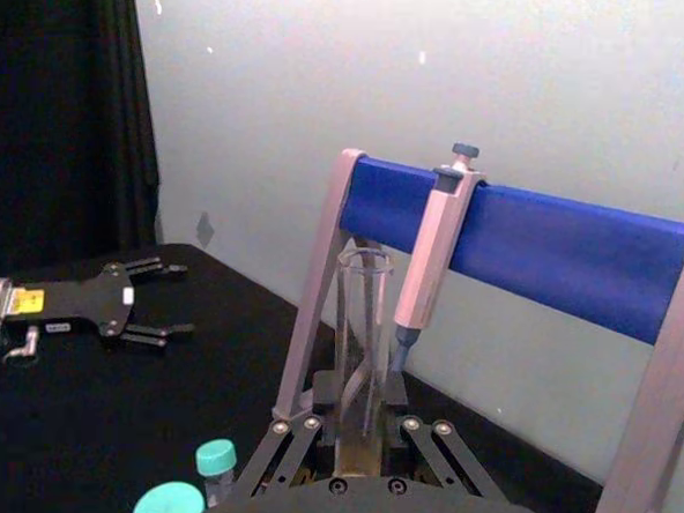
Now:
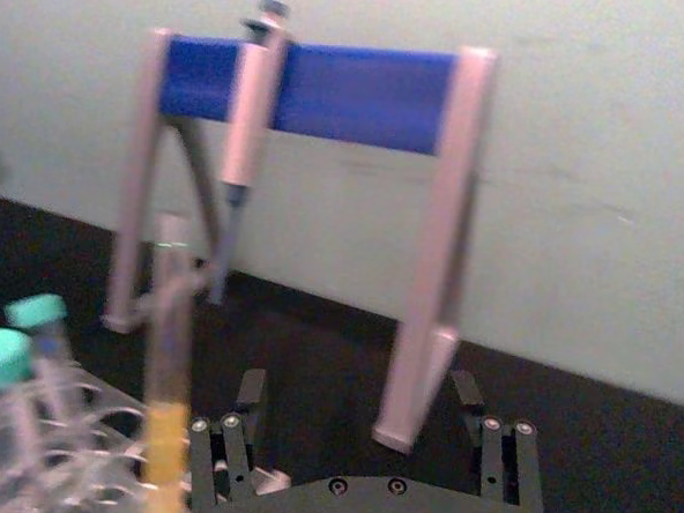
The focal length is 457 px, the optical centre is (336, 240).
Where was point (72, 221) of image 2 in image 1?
[257, 286]
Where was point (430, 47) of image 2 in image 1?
[649, 177]
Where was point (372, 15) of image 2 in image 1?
[576, 135]
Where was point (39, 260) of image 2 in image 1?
[227, 328]
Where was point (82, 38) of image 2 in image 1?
[283, 132]
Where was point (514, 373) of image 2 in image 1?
out of view
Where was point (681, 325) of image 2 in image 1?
out of view
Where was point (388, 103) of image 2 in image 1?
[592, 269]
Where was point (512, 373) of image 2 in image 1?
out of view
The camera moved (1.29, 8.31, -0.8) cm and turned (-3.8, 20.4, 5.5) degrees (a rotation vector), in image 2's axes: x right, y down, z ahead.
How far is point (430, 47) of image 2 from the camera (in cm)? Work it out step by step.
In image 1: (649, 177)
Lens distortion: small
Without the rotation = (649, 177) rotated by (3.8, -20.4, -5.5) degrees = (445, 139)
Disparity in y = 139 - 47 = 92 px
Pixels from centre = 139 - 240 = -101 px
Depth = (focal length × move down - pixels from centre × move ahead) / disparity = (457 × 8.31 - (-101) × (-0.8)) / 92 = (3797.67 - 80.8) / 92 = 3716.87 / 92 = 40.4 cm
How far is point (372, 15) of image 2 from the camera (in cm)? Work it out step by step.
In image 1: (576, 135)
Lens distortion: small
Without the rotation = (576, 135) rotated by (3.8, -20.4, -5.5) degrees = (386, 102)
Disparity in y = 102 - 15 = 87 px
Pixels from centre = 102 - 240 = -138 px
Depth = (focal length × move down - pixels from centre × move ahead) / disparity = (457 × 8.31 - (-138) × (-0.8)) / 87 = (3797.67 - 110.4) / 87 = 3687.27 / 87 = 42.4 cm
